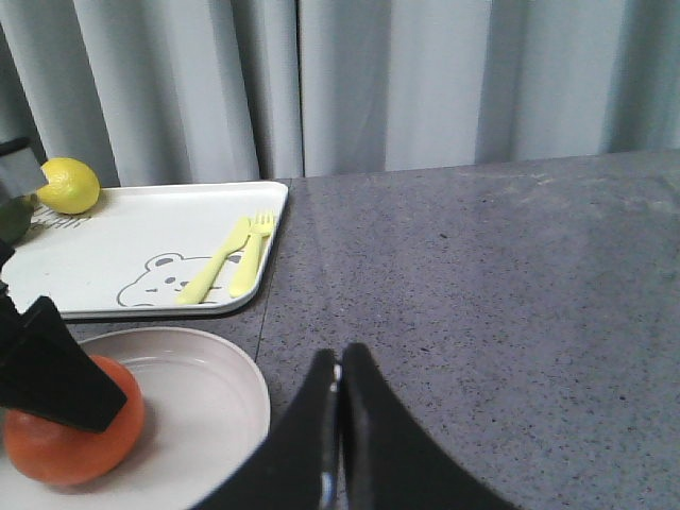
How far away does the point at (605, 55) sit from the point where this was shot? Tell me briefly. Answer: Around 64.0 cm.
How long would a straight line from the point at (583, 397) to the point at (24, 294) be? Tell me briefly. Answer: 46.3 cm
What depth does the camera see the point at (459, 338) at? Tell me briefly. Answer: Its depth is about 39.0 cm.
